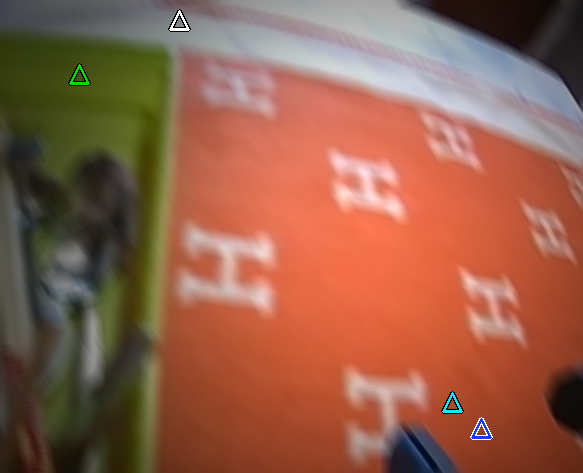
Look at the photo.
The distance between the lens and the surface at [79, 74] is 27.5 cm.
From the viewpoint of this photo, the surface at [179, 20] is 37.9 cm away.
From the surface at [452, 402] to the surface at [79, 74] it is 28.2 cm.
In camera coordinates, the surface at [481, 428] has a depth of 25.4 cm.
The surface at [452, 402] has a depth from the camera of 25.7 cm.
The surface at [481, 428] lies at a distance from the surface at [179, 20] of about 35.8 cm.
